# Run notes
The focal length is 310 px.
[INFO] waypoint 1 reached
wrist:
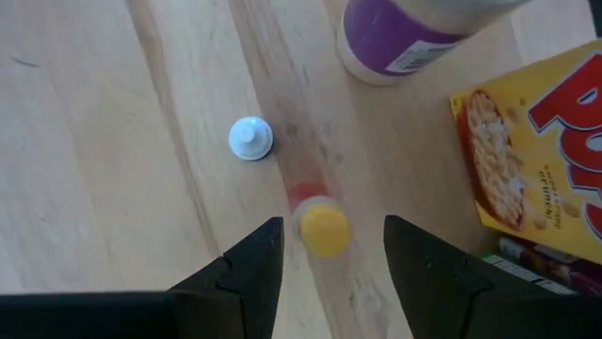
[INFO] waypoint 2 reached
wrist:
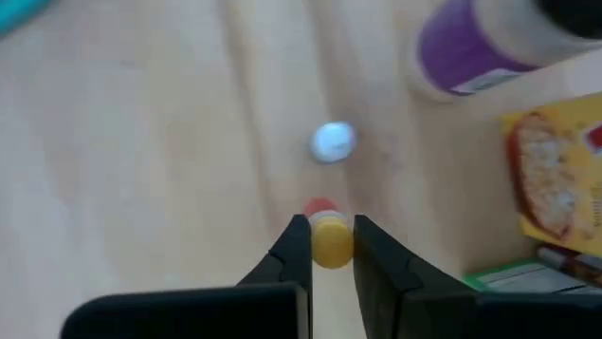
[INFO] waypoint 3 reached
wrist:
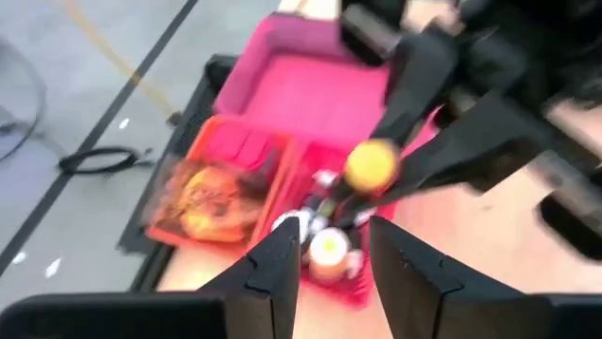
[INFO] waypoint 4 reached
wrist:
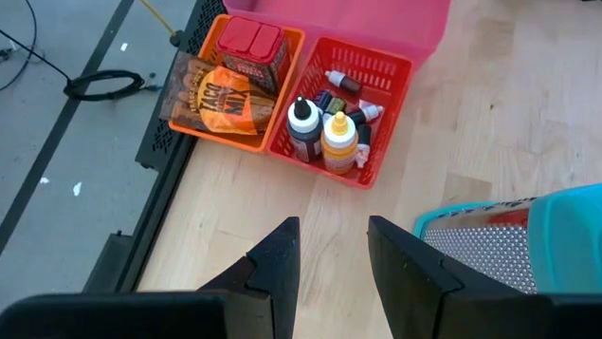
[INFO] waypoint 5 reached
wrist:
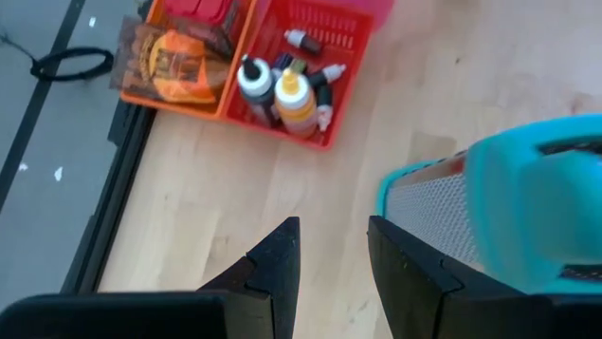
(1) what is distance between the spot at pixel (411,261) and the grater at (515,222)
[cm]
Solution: About 7.2 cm
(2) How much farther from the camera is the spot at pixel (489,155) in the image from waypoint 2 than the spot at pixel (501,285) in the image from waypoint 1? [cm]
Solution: 11.6 cm
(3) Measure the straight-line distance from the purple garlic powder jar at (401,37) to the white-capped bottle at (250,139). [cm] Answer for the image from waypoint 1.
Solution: About 6.2 cm
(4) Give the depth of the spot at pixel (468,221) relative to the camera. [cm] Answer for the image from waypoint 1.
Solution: About 16.4 cm
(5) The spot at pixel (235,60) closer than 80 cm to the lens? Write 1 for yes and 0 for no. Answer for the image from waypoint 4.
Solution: 1
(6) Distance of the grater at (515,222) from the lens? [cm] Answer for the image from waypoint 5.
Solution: About 11.6 cm
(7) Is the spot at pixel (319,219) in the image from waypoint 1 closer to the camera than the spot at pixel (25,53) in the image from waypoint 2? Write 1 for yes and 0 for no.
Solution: 1
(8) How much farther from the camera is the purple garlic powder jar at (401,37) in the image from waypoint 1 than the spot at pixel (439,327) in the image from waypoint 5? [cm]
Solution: 4.1 cm
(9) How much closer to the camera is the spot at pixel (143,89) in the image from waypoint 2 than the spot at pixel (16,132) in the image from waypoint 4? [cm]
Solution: 126.5 cm
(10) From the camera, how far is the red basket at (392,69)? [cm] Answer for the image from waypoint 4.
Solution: About 33.9 cm
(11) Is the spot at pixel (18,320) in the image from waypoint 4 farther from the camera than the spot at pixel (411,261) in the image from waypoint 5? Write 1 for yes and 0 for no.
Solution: 0
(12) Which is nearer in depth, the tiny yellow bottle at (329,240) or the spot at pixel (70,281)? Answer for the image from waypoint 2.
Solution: The tiny yellow bottle at (329,240)
